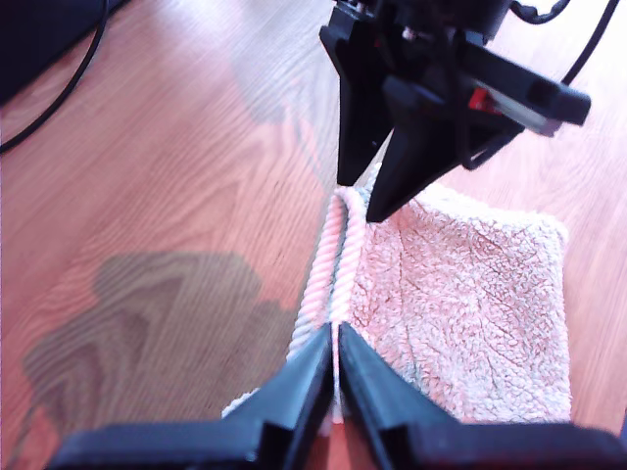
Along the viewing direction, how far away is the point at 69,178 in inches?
11 inches
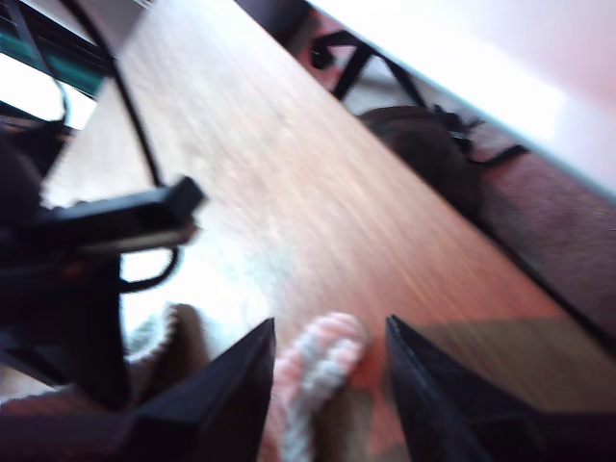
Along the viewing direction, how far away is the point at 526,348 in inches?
5 inches
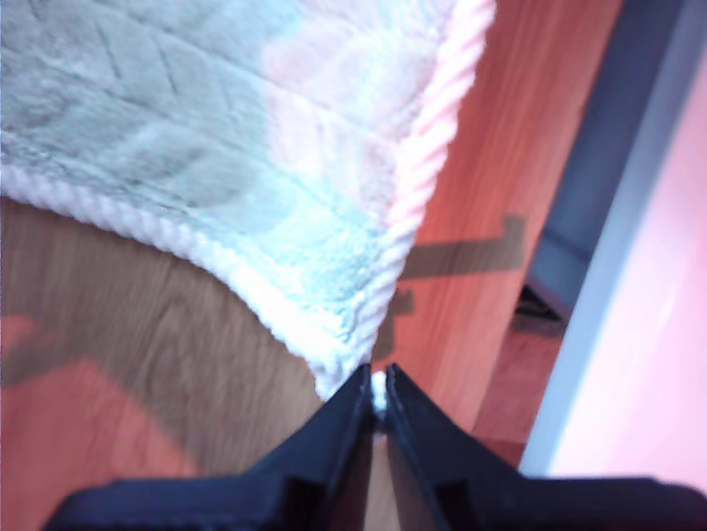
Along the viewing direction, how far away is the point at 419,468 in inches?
3 inches
